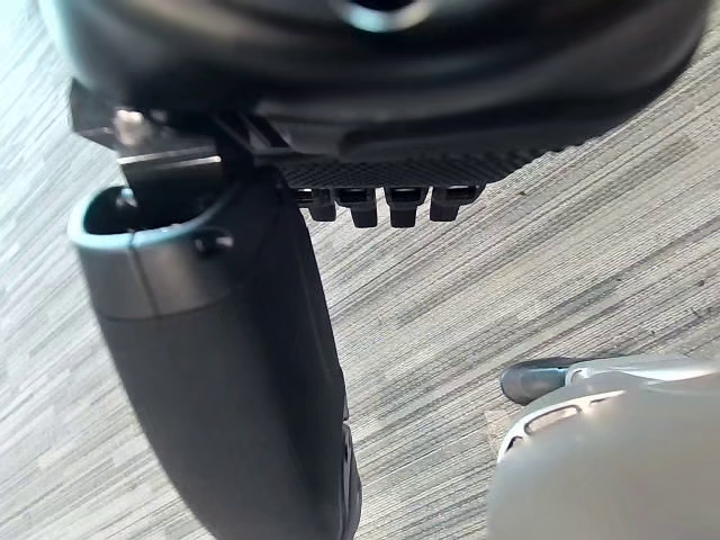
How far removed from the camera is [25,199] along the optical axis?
1180 millimetres

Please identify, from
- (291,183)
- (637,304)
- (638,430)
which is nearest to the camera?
(291,183)

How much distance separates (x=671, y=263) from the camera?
1.676ft

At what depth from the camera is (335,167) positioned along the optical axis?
62 millimetres

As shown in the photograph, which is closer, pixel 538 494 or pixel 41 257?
pixel 538 494

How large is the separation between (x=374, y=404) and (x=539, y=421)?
1.513ft

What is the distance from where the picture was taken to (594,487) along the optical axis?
138 millimetres

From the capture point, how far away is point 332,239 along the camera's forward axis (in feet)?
2.374

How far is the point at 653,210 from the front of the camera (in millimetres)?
532

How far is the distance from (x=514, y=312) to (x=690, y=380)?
1.372ft

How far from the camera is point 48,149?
1190 mm

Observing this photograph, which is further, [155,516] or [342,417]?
[155,516]

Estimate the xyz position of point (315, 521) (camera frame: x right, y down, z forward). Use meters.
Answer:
(-0.010, 0.050, 0.069)

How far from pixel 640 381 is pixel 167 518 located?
92.7 centimetres

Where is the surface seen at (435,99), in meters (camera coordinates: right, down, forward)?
(0.009, -0.023, 0.044)

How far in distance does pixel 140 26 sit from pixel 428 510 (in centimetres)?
69.2

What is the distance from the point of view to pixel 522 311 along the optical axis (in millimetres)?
569

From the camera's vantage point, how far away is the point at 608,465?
0.463ft

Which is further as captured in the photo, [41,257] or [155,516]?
[41,257]

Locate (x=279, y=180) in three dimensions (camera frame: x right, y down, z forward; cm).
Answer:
(-1.6, -1.7, 6.2)

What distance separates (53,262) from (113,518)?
29.93 inches

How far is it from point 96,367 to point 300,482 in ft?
3.613

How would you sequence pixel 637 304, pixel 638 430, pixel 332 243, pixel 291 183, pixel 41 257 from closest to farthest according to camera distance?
pixel 291 183 < pixel 638 430 < pixel 637 304 < pixel 332 243 < pixel 41 257
